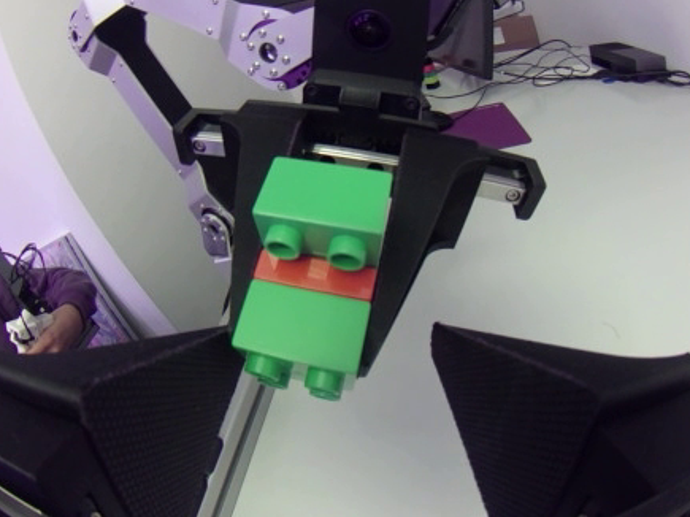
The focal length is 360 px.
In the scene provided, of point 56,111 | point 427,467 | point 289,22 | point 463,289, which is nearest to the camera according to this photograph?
point 289,22

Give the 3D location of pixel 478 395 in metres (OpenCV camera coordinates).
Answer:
(0.034, 0.036, 0.085)

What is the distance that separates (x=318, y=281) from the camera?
0.090m

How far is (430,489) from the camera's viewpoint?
0.686 ft

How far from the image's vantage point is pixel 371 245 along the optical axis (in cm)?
8.3

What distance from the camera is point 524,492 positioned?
5.9 centimetres

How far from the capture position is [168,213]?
138.4cm

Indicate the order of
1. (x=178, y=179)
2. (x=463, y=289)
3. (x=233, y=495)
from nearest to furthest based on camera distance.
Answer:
(x=233, y=495) < (x=463, y=289) < (x=178, y=179)

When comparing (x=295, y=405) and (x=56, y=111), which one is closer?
(x=295, y=405)

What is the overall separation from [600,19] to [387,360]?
4.525ft

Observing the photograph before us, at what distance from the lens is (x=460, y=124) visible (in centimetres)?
68.4

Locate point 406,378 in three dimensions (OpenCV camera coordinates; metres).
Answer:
(0.052, 0.102, 0.294)

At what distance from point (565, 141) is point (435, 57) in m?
0.676

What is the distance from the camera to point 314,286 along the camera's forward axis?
89 mm

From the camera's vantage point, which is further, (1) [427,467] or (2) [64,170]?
(2) [64,170]

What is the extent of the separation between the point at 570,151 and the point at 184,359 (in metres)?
0.573

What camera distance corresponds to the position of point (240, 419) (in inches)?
11.11

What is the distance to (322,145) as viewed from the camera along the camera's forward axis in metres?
0.142

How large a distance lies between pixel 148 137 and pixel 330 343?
155.5 centimetres

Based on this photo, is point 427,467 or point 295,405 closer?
point 427,467

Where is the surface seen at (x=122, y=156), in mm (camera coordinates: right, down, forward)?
(-862, -385, 1170)

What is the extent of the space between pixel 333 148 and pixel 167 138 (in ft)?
0.825

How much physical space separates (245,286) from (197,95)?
6.272ft
